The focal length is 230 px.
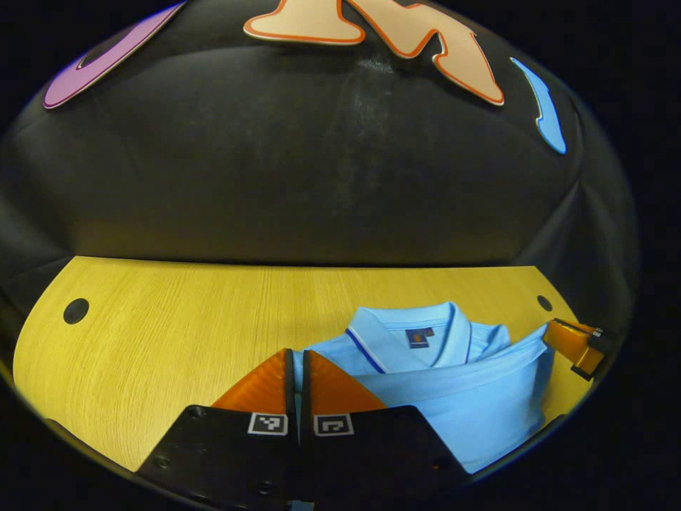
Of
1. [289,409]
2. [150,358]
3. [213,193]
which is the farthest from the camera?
[213,193]

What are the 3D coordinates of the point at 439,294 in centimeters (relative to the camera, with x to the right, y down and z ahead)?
(15.0, 6.4, 31.2)

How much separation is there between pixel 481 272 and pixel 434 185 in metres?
0.24

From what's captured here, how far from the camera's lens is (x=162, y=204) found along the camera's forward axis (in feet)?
0.64

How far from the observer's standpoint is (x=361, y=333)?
22.4 cm

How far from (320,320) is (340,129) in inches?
8.99

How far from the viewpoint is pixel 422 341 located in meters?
0.23

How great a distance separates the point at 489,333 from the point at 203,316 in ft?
1.17

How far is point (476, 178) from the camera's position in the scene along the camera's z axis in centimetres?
25.4

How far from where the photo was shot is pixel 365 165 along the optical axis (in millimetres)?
226

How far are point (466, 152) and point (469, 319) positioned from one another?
9.79 inches

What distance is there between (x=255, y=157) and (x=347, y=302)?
213mm

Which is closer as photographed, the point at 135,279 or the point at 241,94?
the point at 241,94

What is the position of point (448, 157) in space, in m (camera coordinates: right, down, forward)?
(0.136, -0.132, 0.230)

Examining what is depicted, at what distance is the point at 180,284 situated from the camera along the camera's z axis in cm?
23.8

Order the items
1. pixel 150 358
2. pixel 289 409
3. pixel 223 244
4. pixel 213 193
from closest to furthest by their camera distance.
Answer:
1. pixel 289 409
2. pixel 150 358
3. pixel 213 193
4. pixel 223 244

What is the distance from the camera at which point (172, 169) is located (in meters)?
0.17

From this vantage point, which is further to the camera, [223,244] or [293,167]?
[223,244]

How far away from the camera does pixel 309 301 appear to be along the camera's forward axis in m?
0.26

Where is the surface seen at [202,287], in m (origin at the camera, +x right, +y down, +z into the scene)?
(-0.172, 0.045, 0.244)

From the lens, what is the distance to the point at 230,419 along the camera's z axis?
2.14 inches

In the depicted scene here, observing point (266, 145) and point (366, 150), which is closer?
point (266, 145)

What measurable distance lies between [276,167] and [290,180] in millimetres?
22
